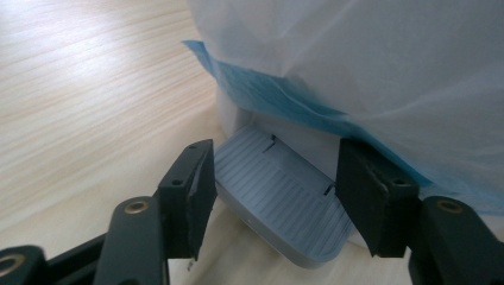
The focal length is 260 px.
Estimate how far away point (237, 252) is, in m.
0.128
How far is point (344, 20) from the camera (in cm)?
6.5
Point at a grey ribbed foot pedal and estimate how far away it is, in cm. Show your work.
Position in the image: (273, 188)
Opposite edges: (219, 149), (342, 244)
Size in the image = √((342 - 219)² + (244 - 149)²) = 155 px
Physical size ≈ 6.5 cm
Distance from the camera = focal length · physical size / size in the image = 260 · 6.5 / 155 = 10.9 cm
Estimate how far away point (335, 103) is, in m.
0.084
